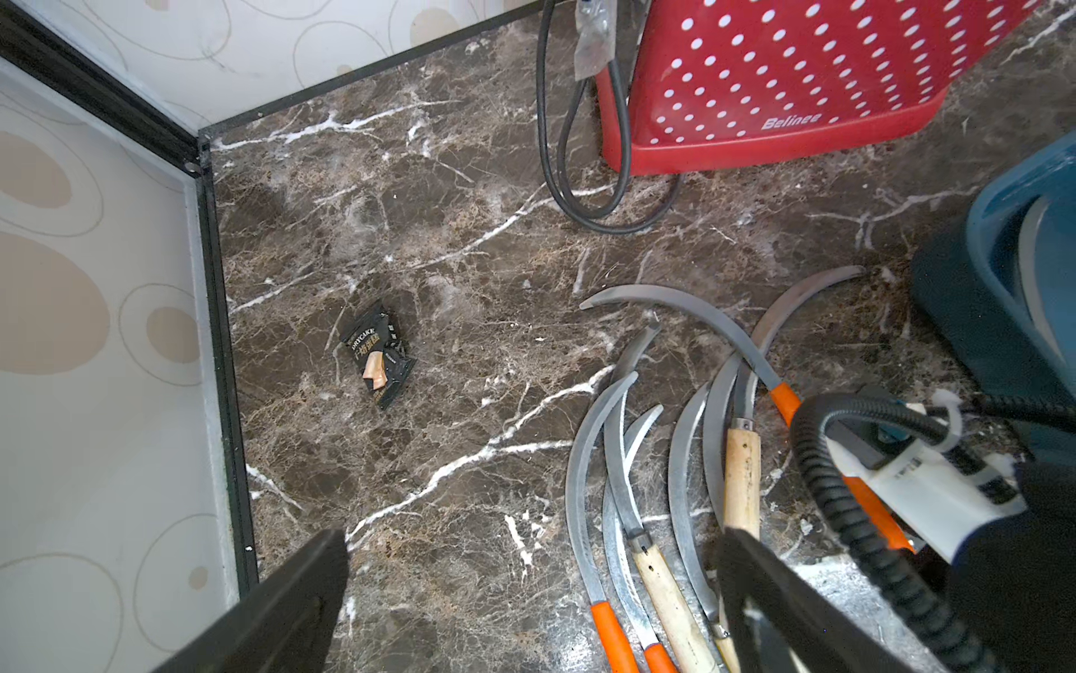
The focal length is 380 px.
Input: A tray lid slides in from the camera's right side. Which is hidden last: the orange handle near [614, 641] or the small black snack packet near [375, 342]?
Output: the small black snack packet
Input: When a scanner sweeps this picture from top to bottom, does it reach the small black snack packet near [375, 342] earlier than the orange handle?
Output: yes
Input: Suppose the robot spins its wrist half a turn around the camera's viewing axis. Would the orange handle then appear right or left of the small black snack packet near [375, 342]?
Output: left
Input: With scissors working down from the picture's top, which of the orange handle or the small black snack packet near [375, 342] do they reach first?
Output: the small black snack packet
